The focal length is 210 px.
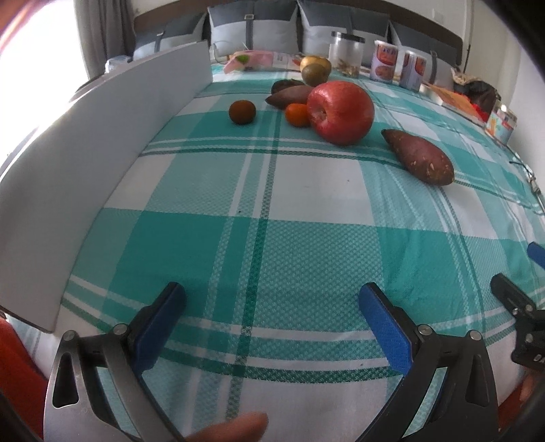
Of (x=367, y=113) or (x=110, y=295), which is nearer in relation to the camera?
(x=110, y=295)

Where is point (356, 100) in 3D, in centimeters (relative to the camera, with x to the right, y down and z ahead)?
(7.6, -11.0, 15.1)

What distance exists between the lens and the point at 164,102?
0.724 feet

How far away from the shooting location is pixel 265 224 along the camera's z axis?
5.46 inches

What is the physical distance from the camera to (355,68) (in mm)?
383

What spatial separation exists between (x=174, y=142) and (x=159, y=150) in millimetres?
20

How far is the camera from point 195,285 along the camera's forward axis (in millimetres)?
114

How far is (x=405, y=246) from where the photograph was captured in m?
0.123

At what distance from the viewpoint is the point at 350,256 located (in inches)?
4.81

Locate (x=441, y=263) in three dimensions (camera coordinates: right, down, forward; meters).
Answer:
(0.124, 0.028, 0.113)

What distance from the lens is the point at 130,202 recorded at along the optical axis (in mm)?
155

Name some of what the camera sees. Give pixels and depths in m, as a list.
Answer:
- teal checked cloth (273, 218): 0.142 m
- low white board (102, 136): 0.135 m
- big red apple (340, 111): 0.156 m
- dark round fruit (242, 111): 0.209 m

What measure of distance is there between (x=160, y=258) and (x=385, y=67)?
1.927 ft

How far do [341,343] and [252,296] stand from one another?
0.180ft

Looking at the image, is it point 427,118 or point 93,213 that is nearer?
point 93,213

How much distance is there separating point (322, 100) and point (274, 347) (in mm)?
194

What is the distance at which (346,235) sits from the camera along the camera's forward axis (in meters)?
0.132
